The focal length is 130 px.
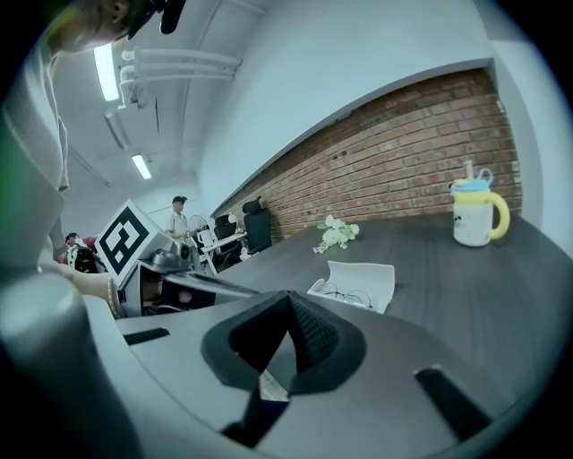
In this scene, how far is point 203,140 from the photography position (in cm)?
225.6

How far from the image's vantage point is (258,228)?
61.56 inches

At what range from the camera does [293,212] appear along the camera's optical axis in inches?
52.82

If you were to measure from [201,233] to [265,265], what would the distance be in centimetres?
185.4

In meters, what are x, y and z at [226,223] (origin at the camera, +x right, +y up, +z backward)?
(-1.081, 0.079, -2.233)

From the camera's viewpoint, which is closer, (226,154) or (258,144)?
(258,144)

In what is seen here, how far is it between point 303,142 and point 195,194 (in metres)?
4.171

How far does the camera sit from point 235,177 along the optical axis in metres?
1.712

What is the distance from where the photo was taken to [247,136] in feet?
4.120

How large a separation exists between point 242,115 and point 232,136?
35.4cm

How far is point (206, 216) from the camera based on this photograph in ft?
12.756

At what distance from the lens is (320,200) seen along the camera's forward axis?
1.060 metres

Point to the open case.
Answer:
(357,285)

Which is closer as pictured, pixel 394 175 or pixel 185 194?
pixel 394 175

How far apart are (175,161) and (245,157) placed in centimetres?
315.4

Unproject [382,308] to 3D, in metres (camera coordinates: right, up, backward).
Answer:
(0.165, -0.141, -0.187)

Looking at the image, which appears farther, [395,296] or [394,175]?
[394,175]

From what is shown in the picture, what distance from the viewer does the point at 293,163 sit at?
1.125 metres
